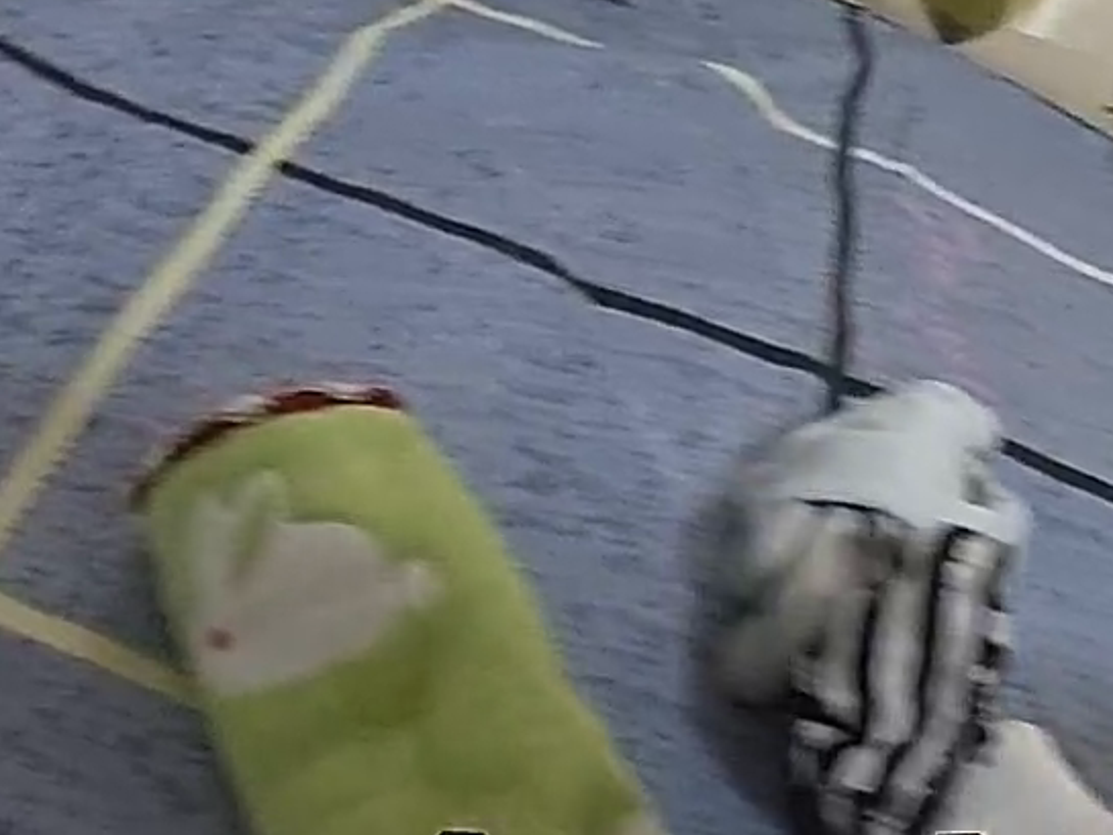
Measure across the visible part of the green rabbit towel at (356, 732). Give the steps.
Actual size ≈ 5.5 cm
Endpoints: (234, 784), (554, 650)
Apparent size = √((554 − 234)² + (784 − 650)²) = 347 px
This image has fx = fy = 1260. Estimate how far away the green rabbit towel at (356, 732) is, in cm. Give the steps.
Distance = focal length × actual size / apparent size = 1260 × 5.5 / 347 = 20.0 cm
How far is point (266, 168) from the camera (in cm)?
30.3
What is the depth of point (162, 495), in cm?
20.0
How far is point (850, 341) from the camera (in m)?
0.352
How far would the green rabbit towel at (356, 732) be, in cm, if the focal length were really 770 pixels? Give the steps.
Distance = focal length × actual size / apparent size = 770 × 5.5 / 347 = 12.2 cm
